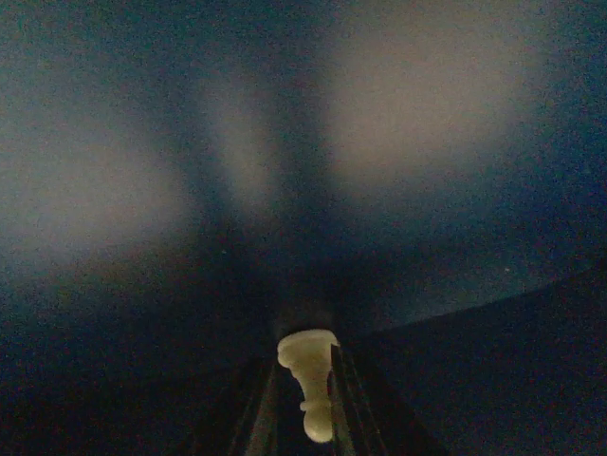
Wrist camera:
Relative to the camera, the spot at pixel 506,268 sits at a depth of 3.9 inches.
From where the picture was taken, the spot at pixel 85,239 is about 2.5 inches away.
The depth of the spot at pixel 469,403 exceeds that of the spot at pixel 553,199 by 0.9 inches.
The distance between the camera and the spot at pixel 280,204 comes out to 2.6 inches.
